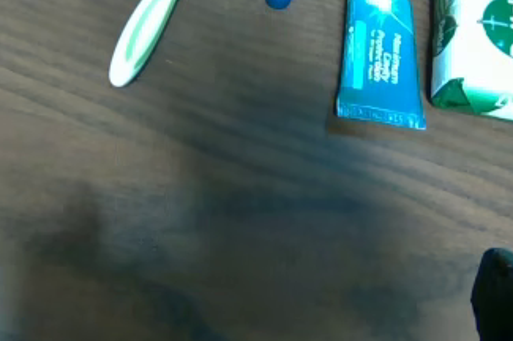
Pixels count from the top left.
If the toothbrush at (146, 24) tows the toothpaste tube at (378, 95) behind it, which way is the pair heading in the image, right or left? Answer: left
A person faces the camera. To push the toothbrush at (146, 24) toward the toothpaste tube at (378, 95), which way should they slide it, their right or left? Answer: left
